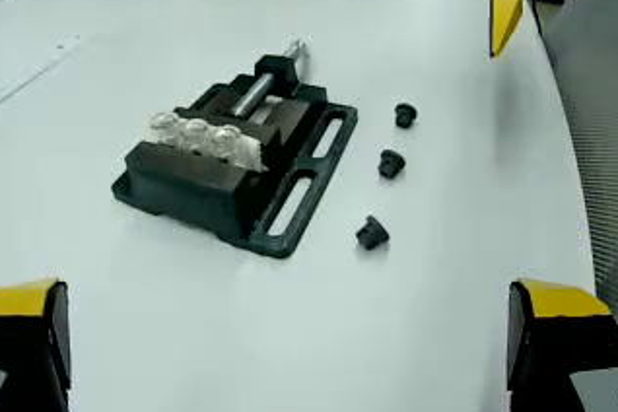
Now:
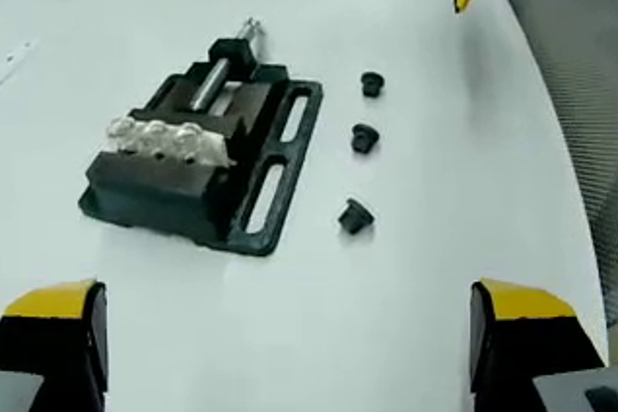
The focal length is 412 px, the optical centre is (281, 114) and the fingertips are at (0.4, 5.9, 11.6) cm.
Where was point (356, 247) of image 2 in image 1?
[371, 262]
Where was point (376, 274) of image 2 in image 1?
[390, 289]
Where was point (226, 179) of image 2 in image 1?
[256, 183]
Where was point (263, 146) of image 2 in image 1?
[294, 159]
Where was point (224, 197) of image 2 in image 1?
[252, 199]
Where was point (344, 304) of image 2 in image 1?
[353, 311]
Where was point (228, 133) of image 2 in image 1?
[264, 140]
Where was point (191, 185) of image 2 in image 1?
[223, 182]
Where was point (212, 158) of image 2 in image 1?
[246, 161]
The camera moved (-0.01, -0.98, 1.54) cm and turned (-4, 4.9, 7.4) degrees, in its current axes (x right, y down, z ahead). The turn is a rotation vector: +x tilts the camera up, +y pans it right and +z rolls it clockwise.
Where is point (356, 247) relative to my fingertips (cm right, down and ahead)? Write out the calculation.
Match in image 1: (371, 262)
Lens distortion: too large to triangulate
Estimated depth ≈ 21.2 cm
Right of the camera ≈ 4.1 cm
Down from the camera ≈ 7.2 cm
From the fingertips = (right, down, depth) - fingertips = (4.1, 7.2, 21.2) - (0.4, 5.9, 11.6) = (3.7, 1.3, 9.6) cm
Between the fingers? no
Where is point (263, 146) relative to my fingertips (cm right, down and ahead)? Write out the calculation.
Match in image 1: (294, 159)
Lens distortion: small
Corrected for the turn = (294, 159) rotated by (4, -4.9, -7.4) degrees = (263, 130)
Disparity in y = 130 - 146 = -16 px
Pixels from centre = 130 - 114 = 16 px
Depth = (focal length · move down - pixels from centre · move ahead) / disparity = (412 · (-0.98) - 16 · 1.54) / (-16) = (-403.76 - 24.64) / (-16) = -428.4 / (-16) = 26.8 cm
Right of the camera = (x - centre x) · depth / focal length = (263 - 281) · 26.8 / 412 = -1.2 cm
Down from the camera = (y - centre y) · depth / focal length = (146 - 114) · 26.8 / 412 = 2.1 cm
From the fingertips = (right, down, depth) - fingertips = (-1.2, 2.1, 26.8) - (0.4, 5.9, 11.6) = (-1.6, -3.8, 15.2) cm
Between the fingers? no
